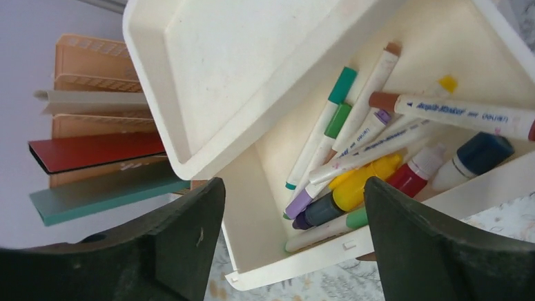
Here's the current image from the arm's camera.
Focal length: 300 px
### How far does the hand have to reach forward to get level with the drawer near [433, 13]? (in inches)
The drawer near [433, 13]: 4.6 inches.

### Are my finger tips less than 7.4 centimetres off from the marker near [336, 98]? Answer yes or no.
No.

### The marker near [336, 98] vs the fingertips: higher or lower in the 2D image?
In the 2D image, the marker near [336, 98] appears higher than the fingertips.

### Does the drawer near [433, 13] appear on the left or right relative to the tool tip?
The drawer near [433, 13]? right.

